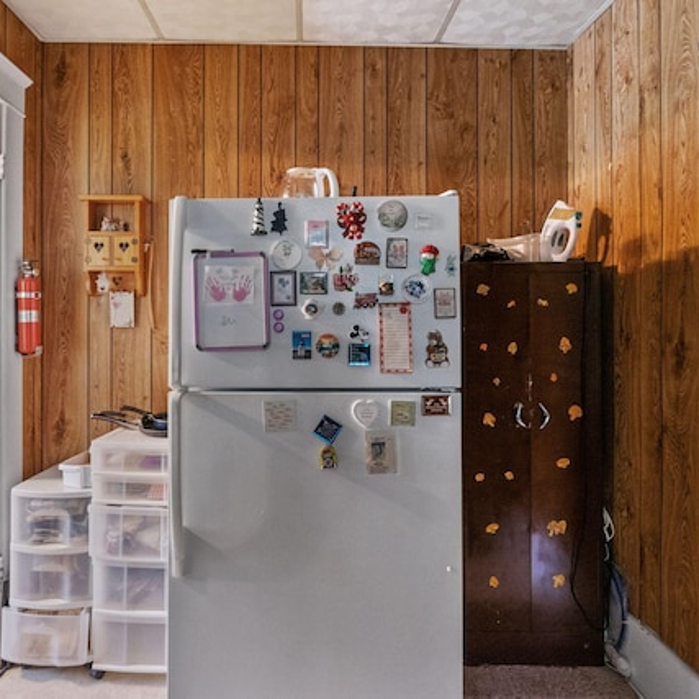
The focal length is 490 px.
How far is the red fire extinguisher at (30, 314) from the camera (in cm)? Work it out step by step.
Edges: (27, 261), (29, 356)
Actual size ≈ 38.5 cm
Size in the image = √((29 − 27)² + (356 − 261)²) = 95 px
Depth = focal length × actual size / size in the image = 490 × 38.5 / 95 = 198.6 cm
